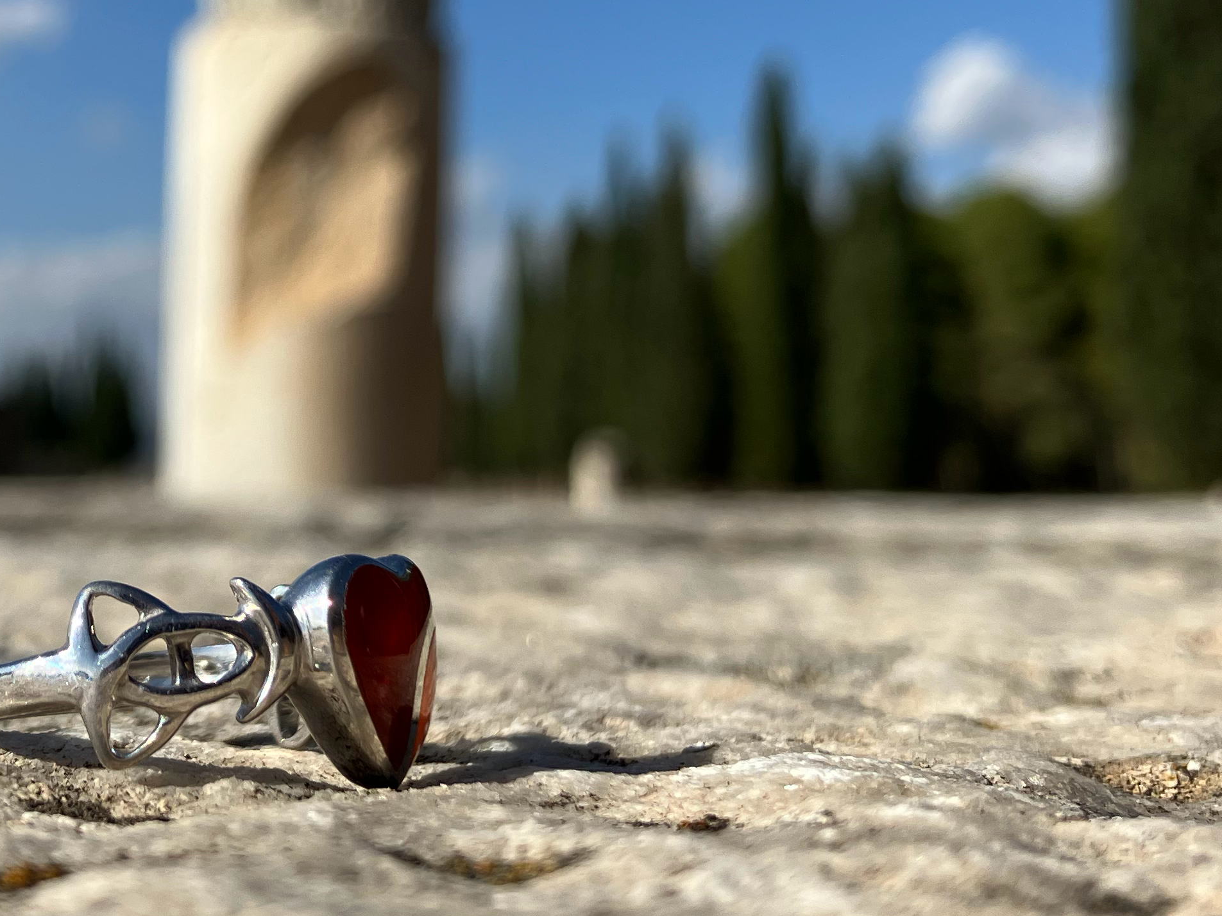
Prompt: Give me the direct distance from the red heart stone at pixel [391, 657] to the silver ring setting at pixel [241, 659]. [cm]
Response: 0.8 cm.

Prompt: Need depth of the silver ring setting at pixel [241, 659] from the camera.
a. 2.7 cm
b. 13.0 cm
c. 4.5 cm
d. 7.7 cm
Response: b

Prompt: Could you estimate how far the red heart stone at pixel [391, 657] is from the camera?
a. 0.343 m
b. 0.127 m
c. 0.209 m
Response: b

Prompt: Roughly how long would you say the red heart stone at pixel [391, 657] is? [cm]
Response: 1.1 cm.

